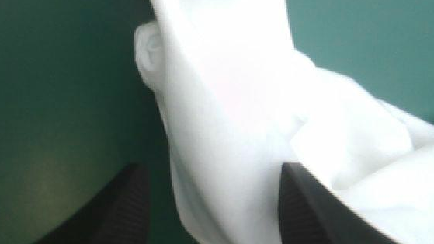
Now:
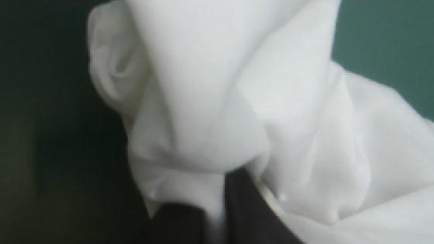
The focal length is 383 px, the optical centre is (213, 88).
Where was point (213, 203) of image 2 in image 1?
moved
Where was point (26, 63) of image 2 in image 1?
[88, 68]
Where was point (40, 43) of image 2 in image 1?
[98, 54]
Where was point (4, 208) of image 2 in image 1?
[73, 172]
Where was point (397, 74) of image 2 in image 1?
[350, 66]
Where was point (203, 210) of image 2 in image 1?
on the gripper
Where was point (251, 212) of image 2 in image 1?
on the gripper
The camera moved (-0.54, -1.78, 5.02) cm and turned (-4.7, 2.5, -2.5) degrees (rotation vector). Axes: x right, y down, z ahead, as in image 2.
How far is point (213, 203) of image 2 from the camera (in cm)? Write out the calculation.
Match in image 1: it moved, so can't triangulate
Depth by eye ≈ 9.2 cm
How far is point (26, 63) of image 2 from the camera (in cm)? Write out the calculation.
Match in image 1: (88, 68)
Lens distortion: small
Without the rotation = (88, 68) rotated by (4.7, -2.5, 2.5) degrees = (70, 30)
Parallax in x = 70 − 26 = 44 px
Pixels from centre = 70 − 213 = -143 px
Depth = (focal length × move right − pixels from centre × move ahead) ÷ parallax = (383 × (-0.54) − (-143) × 5.02) ÷ 44 = (-206.82 − (-717.86)) ÷ 44 = 511.04 ÷ 44 = 11.6 cm
